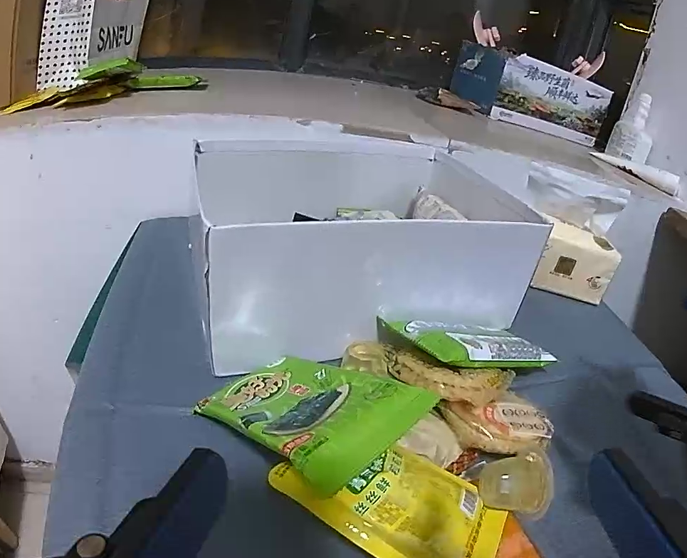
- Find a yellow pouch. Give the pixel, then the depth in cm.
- 412,516, 19.9cm
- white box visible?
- yes
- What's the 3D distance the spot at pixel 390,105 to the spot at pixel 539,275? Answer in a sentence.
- My estimate is 38.8cm.
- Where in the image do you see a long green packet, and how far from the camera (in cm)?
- 469,341, 30.2cm
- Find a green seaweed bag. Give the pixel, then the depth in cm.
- 312,409, 21.5cm
